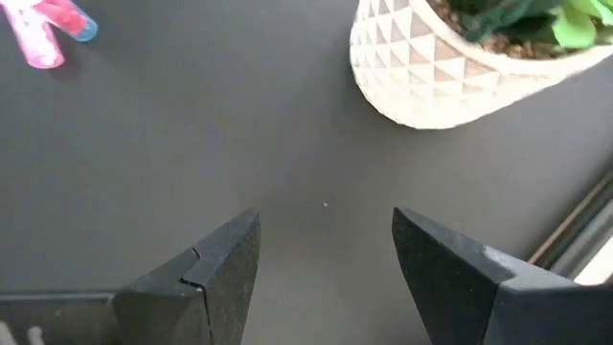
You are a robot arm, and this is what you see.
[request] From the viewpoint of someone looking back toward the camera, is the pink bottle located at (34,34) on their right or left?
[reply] right
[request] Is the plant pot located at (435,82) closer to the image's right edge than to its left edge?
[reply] yes
